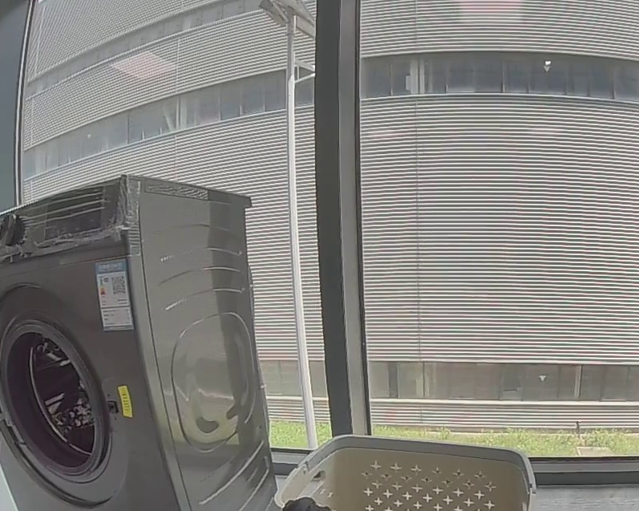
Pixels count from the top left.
So how far is the surface at 114,136 from the surface at 391,228? From the surface at 114,136 to the surface at 391,228 it is 1.07 m.
Does the surface at 114,136 appear closer to the camera than the surface at 256,192 in this picture? (Y/N) N.
Please identify which of the surface at 297,42 and the surface at 517,335 is nearest the camera. For the surface at 297,42 versus the surface at 517,335, closer to the camera is the surface at 517,335.
Compute the depth of the surface at 301,129 in camera coordinates. In this image, the depth of the surface at 301,129 is roughly 1.26 m.
What's the z-distance of the surface at 416,111 from the camera? The surface at 416,111 lies at roughly 1.14 m from the camera.
Estimate depth: the surface at 391,228. The camera is separated from the surface at 391,228 by 1.17 m.
